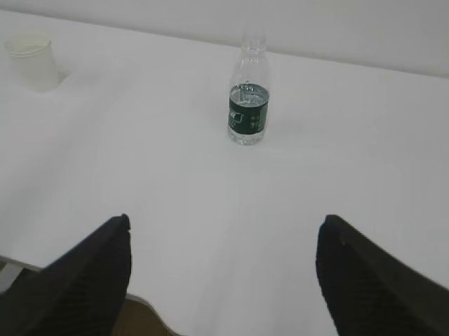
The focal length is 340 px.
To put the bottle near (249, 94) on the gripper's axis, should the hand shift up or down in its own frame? down
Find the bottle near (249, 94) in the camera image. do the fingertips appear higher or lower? lower
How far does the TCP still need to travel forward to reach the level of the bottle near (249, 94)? roughly 36.6 cm
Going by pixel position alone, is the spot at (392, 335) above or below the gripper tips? below
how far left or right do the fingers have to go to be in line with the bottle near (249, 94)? 4.4 cm right
